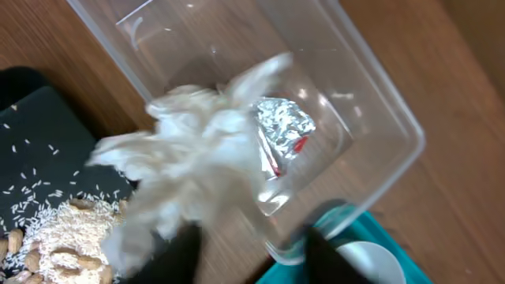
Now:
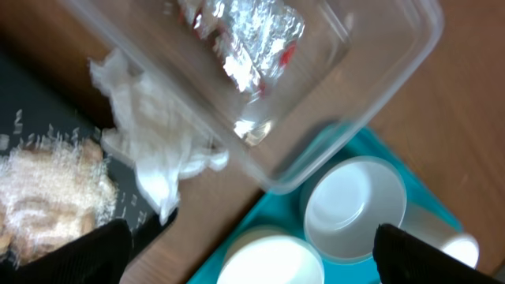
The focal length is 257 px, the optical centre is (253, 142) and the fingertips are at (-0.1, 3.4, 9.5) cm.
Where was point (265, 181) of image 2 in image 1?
[275, 250]
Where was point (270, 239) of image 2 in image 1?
out of view
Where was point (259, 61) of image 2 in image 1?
[277, 147]
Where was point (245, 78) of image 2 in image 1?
[266, 160]
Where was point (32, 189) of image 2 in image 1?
[68, 241]
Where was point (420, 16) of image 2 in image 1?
[409, 127]
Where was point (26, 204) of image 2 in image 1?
[59, 255]
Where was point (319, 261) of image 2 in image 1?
out of view
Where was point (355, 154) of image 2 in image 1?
[359, 236]
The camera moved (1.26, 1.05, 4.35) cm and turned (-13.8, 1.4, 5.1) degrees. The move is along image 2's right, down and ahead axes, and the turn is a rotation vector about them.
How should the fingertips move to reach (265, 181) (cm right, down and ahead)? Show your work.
Same point in image 1: (275, 250)
Lens distortion: small
With the camera's turn undone = (275, 250) rotated by (13.8, -1.4, -5.1) degrees = (274, 181)
Shift in x = 274 − 265 = 9 px, too small to triangulate
Estimated depth ≈ 19.1 cm
Right of the camera = (x − centre x) × depth / focal length = (265 − 253) × 19.1 / 257 = 0.9 cm
Down from the camera = (y − centre y) × depth / focal length = (181 − 142) × 19.1 / 257 = 2.9 cm
From the fingertips = (right, down, depth) − fingertips = (0.9, 2.9, 19.1) − (-0.1, 3.4, 9.5) = (1.0, -0.5, 9.6) cm
Is that point where the fingertips would close? no
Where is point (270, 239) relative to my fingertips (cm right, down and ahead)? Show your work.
Same point in image 1: out of view, so can't triangulate
Estimated depth ≈ 26.1 cm
Right of the camera = (x − centre x) × depth / focal length = (270 − 253) × 26.1 / 257 = 1.7 cm
Down from the camera = (y − centre y) × depth / focal length = (239 − 142) × 26.1 / 257 = 9.9 cm
From the fingertips = (right, down, depth) − fingertips = (1.7, 9.9, 26.1) − (-0.1, 3.4, 9.5) = (1.8, 6.5, 16.6) cm
Is that point where the fingertips would close? no
